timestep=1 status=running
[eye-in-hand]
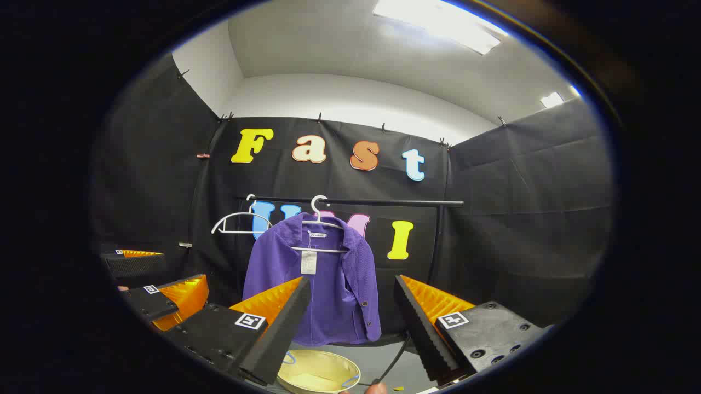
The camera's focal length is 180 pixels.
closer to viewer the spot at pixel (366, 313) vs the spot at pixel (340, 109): The spot at pixel (366, 313)
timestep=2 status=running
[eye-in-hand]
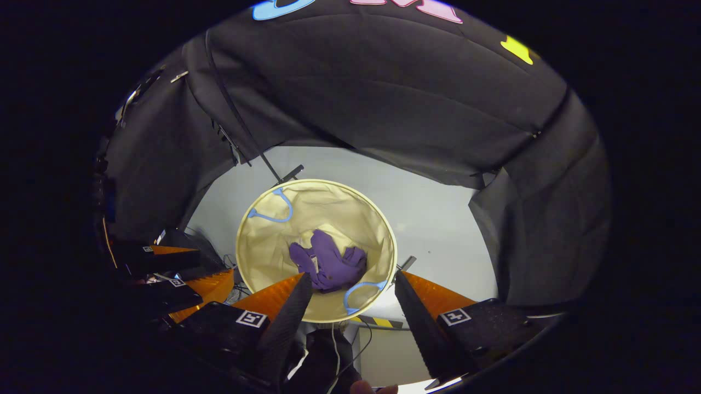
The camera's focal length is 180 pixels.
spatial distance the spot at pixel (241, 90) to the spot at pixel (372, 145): 79.7cm
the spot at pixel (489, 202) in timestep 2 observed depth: 80.3cm
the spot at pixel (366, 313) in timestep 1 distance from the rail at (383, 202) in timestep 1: 46.6cm
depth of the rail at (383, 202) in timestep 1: 46.9cm
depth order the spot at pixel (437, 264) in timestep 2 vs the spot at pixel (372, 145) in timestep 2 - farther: The spot at pixel (372, 145) in timestep 2
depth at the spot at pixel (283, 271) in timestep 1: 46.8cm
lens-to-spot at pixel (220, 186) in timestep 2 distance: 98.5cm
